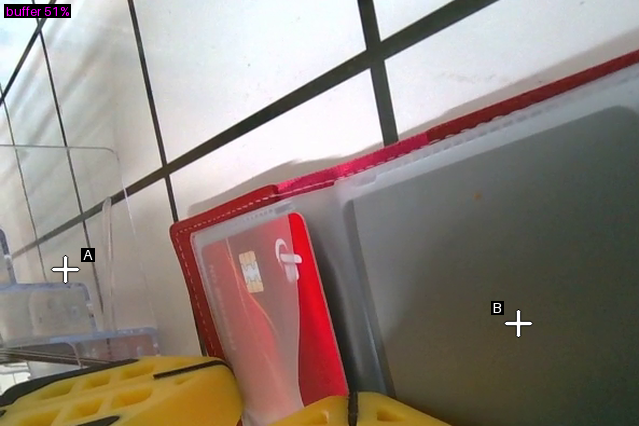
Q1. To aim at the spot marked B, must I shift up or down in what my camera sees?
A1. Per the wrist feed, pointing the jaws at the spot marked B needs a move up.

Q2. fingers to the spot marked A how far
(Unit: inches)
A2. The spot marked A is located 9.5 in from the end effector's fingertips.

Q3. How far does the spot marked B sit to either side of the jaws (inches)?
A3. To be in line with the spot marked B, the fingertips should slide 1.1 in right.

